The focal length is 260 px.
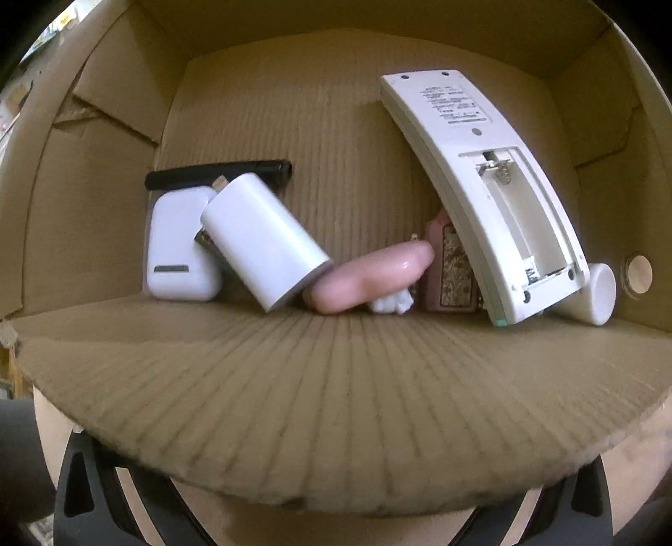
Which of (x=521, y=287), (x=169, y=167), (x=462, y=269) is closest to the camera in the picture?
(x=521, y=287)

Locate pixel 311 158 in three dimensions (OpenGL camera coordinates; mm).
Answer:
(-11, 64, -112)

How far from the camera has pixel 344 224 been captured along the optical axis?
112 mm

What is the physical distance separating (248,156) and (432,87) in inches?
3.82

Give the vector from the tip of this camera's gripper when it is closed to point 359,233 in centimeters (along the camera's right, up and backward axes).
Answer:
(1.0, 6.2, 1.7)

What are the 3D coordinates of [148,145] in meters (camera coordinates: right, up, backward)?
(-0.108, 0.085, -0.103)

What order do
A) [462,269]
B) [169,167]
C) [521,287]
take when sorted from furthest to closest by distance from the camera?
1. [169,167]
2. [462,269]
3. [521,287]

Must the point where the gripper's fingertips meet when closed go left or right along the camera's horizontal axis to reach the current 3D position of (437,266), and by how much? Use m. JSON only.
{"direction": "right", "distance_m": 0.041}

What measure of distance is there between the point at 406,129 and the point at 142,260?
15.2 centimetres

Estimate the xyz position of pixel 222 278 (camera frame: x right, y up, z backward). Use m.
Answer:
(-0.051, 0.006, -0.110)

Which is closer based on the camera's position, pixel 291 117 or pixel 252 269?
pixel 252 269

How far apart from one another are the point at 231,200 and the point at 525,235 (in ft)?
0.369

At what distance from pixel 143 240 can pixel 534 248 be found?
0.190m

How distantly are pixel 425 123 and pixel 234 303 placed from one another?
0.112 meters

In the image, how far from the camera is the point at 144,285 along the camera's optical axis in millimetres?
116

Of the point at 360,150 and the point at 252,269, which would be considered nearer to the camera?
the point at 252,269

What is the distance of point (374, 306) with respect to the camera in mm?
96

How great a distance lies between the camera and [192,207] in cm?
9.9

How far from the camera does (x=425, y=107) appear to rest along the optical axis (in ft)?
0.276

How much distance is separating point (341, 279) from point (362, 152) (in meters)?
0.066

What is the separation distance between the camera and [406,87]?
0.088 metres

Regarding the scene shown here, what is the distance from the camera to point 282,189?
113 millimetres

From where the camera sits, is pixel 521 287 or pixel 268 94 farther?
pixel 268 94

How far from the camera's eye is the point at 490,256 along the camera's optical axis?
0.245ft

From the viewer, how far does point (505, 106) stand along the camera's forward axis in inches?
3.98

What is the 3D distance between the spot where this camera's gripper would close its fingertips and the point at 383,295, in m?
0.053
